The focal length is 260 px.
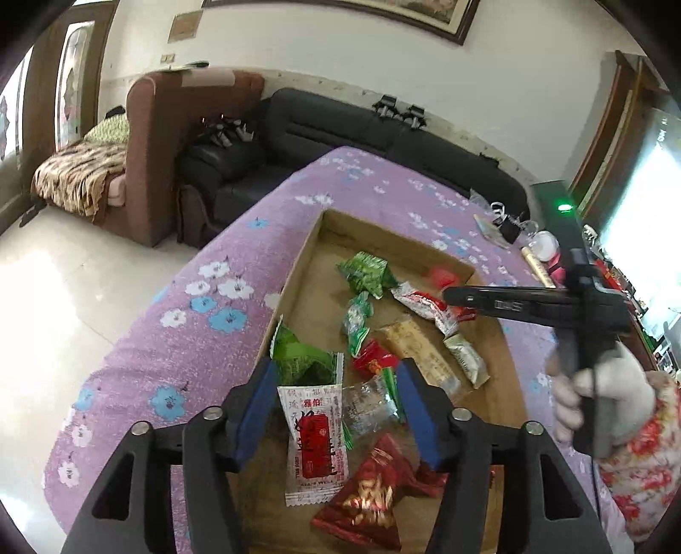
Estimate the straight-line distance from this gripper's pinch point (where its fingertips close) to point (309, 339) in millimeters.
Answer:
69

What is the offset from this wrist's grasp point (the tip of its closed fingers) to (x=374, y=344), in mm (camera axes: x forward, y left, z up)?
(65, -29, -4)

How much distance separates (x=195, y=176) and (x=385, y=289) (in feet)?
3.881

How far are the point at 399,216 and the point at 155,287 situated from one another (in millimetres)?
1108

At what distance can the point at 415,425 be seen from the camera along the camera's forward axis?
0.275 ft

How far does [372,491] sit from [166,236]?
1509mm

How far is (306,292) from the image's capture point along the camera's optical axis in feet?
0.757

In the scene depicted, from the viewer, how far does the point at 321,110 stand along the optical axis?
1265 mm

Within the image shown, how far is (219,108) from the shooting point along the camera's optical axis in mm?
1025

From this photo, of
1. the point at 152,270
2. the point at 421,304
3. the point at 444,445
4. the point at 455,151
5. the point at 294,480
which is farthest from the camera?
the point at 455,151

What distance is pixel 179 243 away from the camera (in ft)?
4.059

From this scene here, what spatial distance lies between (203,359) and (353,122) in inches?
60.70

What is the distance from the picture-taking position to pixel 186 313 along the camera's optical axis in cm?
17.0

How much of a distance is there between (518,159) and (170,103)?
210.9 centimetres

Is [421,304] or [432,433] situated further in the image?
[421,304]

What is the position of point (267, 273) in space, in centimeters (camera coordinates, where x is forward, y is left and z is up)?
(22.6, 6.1, 1.8)

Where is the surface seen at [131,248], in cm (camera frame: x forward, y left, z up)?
(108.6, 111.7, 24.8)

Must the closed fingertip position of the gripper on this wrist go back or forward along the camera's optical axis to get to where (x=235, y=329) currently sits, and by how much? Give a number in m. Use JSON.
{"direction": "forward", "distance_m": 0.045}

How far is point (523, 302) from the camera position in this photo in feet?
0.455

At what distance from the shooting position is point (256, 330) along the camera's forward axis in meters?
0.182

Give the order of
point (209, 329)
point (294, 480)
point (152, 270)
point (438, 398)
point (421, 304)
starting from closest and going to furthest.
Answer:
point (438, 398) → point (294, 480) → point (209, 329) → point (421, 304) → point (152, 270)

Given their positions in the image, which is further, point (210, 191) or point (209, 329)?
point (210, 191)

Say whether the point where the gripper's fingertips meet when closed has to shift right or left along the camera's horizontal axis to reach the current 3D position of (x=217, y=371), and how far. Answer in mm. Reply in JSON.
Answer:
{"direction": "left", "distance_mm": 75}

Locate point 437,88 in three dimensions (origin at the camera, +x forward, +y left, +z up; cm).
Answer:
(120.7, -65.1, 132.4)

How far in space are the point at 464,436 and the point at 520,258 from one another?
0.638m

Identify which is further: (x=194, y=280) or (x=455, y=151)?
(x=455, y=151)

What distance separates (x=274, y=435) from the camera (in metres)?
0.137
